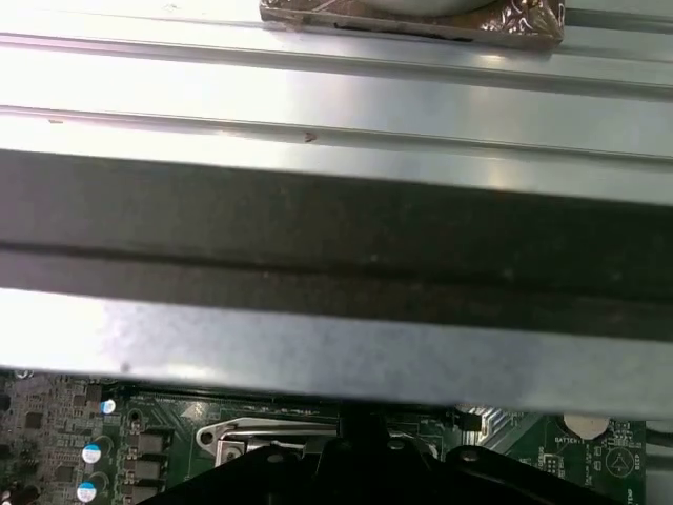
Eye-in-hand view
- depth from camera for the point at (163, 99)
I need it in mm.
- 219 millimetres or so.
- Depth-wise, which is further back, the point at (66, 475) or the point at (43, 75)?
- The point at (43, 75), I'd say.
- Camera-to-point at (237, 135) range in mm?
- Depth: 222 millimetres.
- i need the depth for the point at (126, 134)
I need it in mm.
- 221 millimetres, roughly.
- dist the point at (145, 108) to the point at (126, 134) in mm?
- Looks like 17 millimetres.
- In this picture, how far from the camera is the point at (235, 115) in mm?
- Roughly 219 millimetres.
